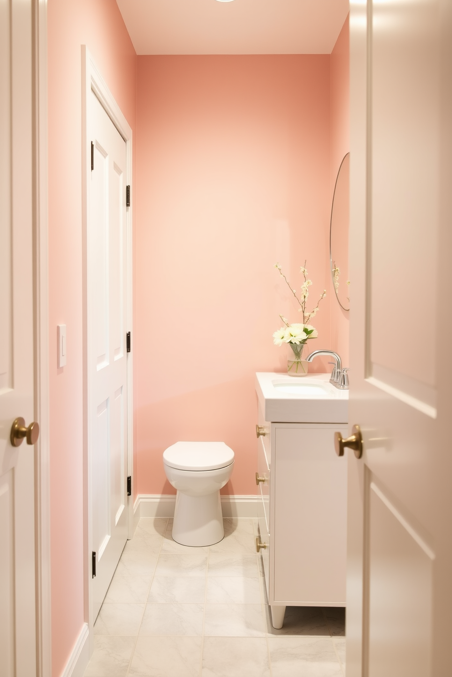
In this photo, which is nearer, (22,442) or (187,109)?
(22,442)

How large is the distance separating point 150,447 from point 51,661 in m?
1.49

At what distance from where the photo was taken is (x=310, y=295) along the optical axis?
8.93ft

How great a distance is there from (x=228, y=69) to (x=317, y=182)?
31.6 inches

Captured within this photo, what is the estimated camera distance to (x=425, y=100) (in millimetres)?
650

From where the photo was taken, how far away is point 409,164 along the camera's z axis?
0.70m

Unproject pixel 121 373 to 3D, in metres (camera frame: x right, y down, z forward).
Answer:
(-0.52, 0.18, 2.37)

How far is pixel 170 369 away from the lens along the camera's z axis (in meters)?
2.75

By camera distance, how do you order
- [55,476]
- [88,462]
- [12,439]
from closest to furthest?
1. [12,439]
2. [55,476]
3. [88,462]

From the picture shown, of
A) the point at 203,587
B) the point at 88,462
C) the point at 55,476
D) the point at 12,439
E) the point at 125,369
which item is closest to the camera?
the point at 12,439

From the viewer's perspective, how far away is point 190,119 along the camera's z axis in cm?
267

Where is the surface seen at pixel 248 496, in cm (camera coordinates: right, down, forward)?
(13, 93, 279)

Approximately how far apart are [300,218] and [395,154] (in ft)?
6.48

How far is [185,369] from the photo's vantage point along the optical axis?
9.04 ft

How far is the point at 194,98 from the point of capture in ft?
8.75

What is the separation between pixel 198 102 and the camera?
8.75 ft

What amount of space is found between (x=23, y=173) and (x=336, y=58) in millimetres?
2127

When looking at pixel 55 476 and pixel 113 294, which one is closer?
pixel 55 476

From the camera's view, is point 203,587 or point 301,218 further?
point 301,218

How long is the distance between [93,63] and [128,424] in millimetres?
1645

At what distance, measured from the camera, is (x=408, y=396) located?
2.36 ft

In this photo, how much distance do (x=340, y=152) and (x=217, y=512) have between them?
6.49 ft

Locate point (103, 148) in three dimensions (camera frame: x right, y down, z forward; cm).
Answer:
(-50, -78, 194)
